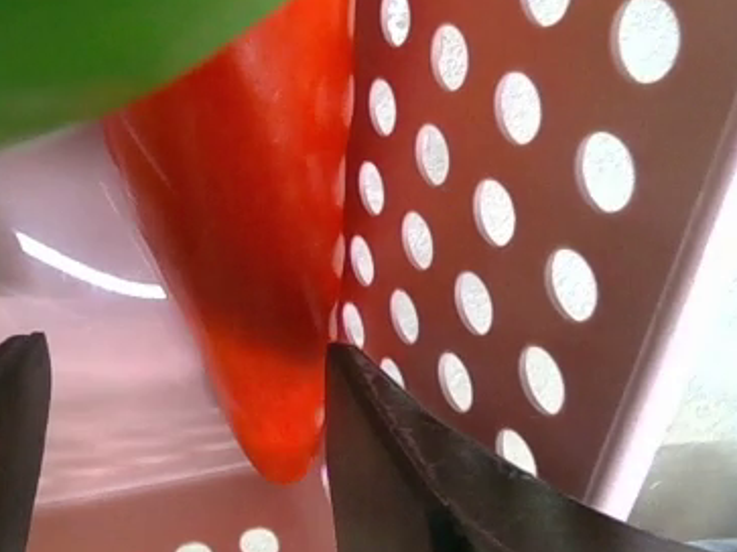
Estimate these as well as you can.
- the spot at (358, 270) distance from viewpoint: 156 millimetres.
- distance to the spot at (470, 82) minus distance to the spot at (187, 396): -72 millimetres.
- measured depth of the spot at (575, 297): 105 millimetres.
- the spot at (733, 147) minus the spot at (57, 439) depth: -97 millimetres.
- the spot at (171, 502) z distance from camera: 196 millimetres.
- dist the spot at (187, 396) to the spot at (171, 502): 28 millimetres.
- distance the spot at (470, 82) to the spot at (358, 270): 51 millimetres.
